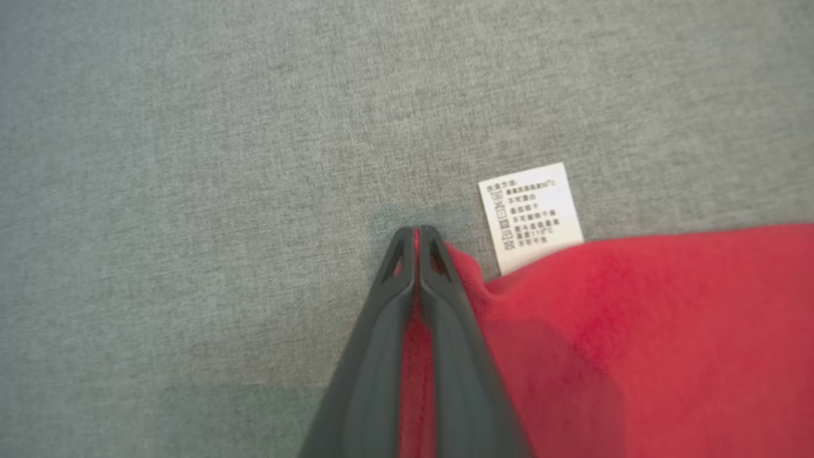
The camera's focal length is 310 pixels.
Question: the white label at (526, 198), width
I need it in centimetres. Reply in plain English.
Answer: The width across the white label at (526, 198) works out to 2.5 centimetres.

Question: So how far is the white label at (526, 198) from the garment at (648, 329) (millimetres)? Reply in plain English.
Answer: The 3D distance between the white label at (526, 198) and the garment at (648, 329) comes to 49 millimetres.

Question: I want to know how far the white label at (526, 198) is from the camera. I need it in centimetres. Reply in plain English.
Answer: The distance between the lens and the white label at (526, 198) is 9.1 centimetres.

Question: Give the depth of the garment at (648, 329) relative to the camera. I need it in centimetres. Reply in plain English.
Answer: Along the camera's viewing axis, the garment at (648, 329) is 8.4 centimetres out.

